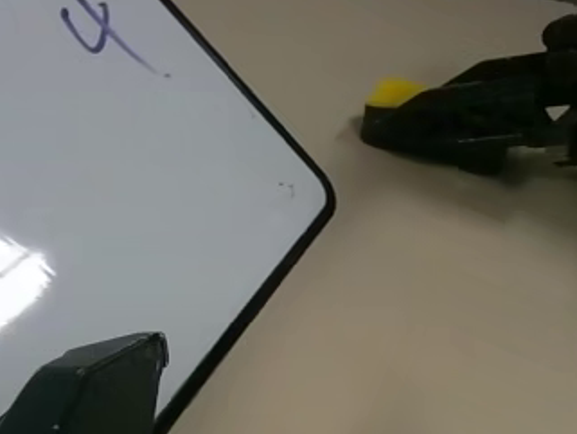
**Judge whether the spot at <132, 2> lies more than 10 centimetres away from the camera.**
Yep

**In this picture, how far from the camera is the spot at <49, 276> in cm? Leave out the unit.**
17.1

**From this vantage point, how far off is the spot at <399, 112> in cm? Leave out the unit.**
31.8

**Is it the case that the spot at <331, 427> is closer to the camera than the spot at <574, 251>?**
Yep

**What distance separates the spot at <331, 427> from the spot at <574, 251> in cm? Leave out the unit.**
14.0

